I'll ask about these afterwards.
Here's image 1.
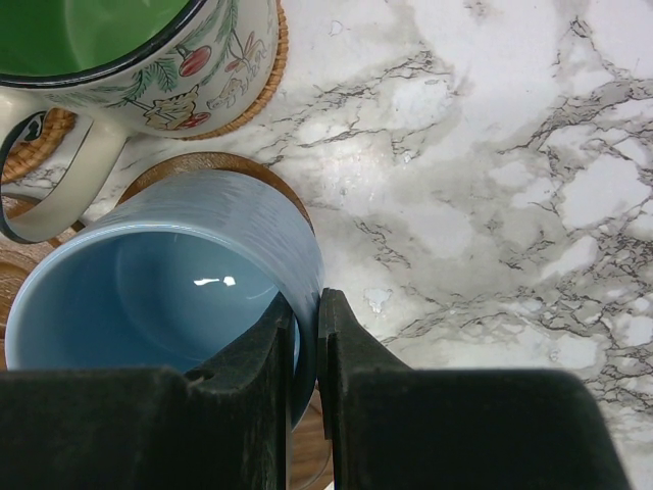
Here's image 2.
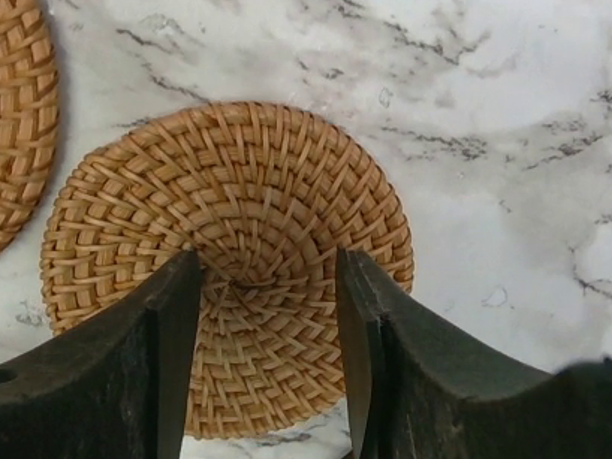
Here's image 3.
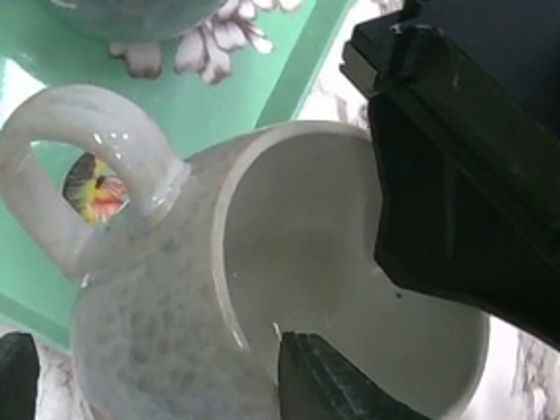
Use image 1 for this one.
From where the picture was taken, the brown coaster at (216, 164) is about 20.3 cm away.
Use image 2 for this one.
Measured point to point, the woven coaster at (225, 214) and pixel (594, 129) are 10.9 cm apart.
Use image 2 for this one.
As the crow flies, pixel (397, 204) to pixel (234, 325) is 5.5 cm.
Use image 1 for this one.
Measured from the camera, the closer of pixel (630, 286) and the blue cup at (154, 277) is the blue cup at (154, 277).
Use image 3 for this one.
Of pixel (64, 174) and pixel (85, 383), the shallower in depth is pixel (85, 383).
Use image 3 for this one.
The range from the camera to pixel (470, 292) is 17.8 cm.
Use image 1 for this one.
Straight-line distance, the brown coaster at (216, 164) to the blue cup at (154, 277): 6.5 cm.
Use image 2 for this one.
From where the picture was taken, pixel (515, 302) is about 18.4 cm away.
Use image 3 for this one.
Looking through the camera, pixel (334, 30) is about 37.8 cm away.
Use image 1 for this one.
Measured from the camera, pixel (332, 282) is 23.1 cm away.
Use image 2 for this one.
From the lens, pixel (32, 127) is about 13.7 cm away.
